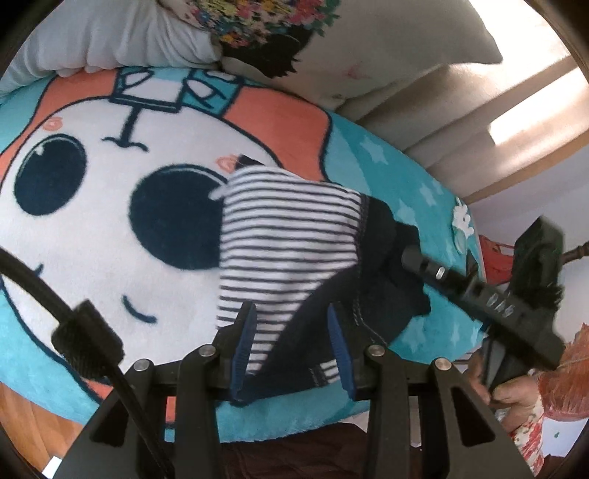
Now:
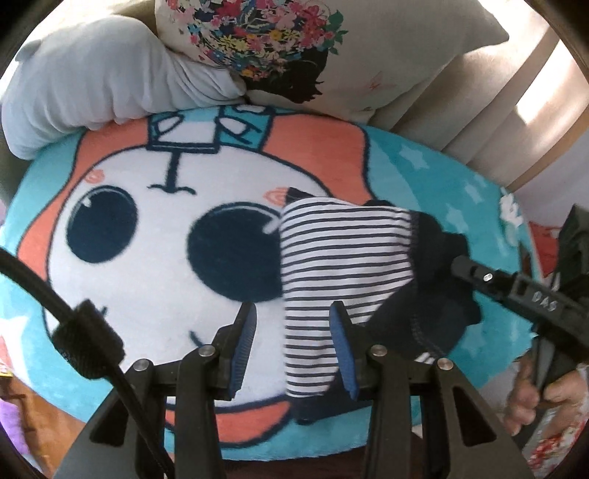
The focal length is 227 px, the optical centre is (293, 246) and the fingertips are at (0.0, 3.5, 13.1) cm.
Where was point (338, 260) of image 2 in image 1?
[280, 231]
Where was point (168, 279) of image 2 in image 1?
[106, 237]
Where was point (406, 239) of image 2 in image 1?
[354, 221]
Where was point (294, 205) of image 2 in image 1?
[243, 172]
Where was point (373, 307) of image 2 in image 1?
[313, 285]
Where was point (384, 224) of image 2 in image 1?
[333, 202]
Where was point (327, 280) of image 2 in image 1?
[267, 251]
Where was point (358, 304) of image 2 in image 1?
[296, 280]
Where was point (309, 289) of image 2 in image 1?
[248, 259]
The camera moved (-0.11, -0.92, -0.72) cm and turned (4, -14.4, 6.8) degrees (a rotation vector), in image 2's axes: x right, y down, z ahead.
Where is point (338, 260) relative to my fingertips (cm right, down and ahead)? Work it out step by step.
In image 1: (280, 231)
Lens distortion: small
With the camera's turn undone = (280, 231) rotated by (-4, 14.4, -6.8) degrees = (337, 245)
Parallax in y = 245 − 260 = -15 px
Pixels from centre = 245 − 246 = -1 px
Depth = (focal length × move down − pixels from centre × move ahead) / parallax = (227 × (-0.92) − (-1) × (-0.72)) / (-15) = (-208.84 − 0.72) / (-15) = -209.56 / (-15) = 14.0 cm
Right of the camera = (x − centre x) × depth / focal length = (338 − 293) × 14.0 / 227 = 2.8 cm
Down from the camera = (y − centre y) × depth / focal length = (260 − 246) × 14.0 / 227 = 0.9 cm
From the fingertips = (right, down, depth) − fingertips = (2.8, 0.9, 14.0) − (0.0, 3.5, 13.1) = (2.8, -2.6, 0.9) cm
Would closing now pinch that exact spot? no
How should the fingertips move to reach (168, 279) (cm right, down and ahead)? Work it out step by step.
In image 1: (106, 237)
Lens distortion: too large to triangulate
Estimated depth ≈ 16.6 cm
Right of the camera ≈ -10.3 cm
Down from the camera ≈ 2.7 cm
From the fingertips = (right, down, depth) − fingertips = (-10.3, 2.7, 16.6) − (0.0, 3.5, 13.1) = (-10.3, -0.8, 3.5) cm
Would closing now pinch that exact spot? no
